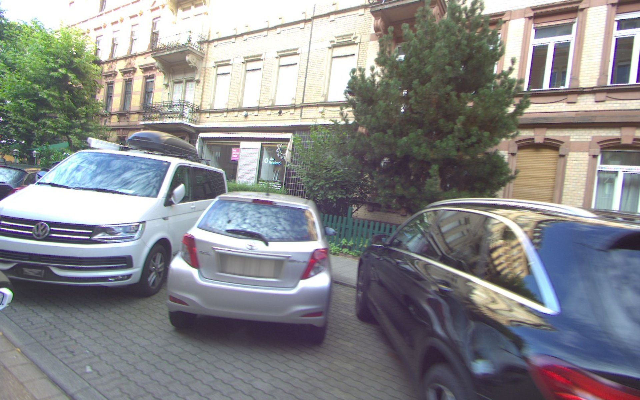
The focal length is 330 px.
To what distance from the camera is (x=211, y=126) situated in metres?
16.7

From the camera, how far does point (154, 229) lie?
168 inches

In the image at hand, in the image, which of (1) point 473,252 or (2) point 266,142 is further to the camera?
(2) point 266,142

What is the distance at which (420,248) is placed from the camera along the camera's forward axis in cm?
268

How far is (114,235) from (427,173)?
6843mm

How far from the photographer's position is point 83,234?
366 centimetres

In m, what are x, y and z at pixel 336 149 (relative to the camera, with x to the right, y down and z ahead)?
(0.41, -1.58, 8.99)

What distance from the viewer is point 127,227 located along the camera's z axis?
396cm

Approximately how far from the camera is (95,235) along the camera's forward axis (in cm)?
368

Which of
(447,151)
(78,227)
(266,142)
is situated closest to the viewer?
(78,227)

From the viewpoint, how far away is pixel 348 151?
30.2 ft

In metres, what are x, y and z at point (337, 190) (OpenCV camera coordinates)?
(0.46, -0.49, 9.35)

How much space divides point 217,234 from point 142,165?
465cm

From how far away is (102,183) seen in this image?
18.4ft

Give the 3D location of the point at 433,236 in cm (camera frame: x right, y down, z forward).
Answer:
(88, 21, 260)

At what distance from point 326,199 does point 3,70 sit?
2331 cm

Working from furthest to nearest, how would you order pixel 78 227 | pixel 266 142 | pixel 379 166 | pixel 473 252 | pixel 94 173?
pixel 266 142 → pixel 379 166 → pixel 94 173 → pixel 78 227 → pixel 473 252

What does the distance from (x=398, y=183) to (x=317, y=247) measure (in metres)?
5.36

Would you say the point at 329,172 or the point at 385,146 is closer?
the point at 385,146

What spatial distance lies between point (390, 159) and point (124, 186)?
5.96 meters

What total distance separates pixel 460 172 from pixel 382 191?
2.05m

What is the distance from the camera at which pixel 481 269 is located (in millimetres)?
2490

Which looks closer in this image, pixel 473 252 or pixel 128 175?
pixel 473 252
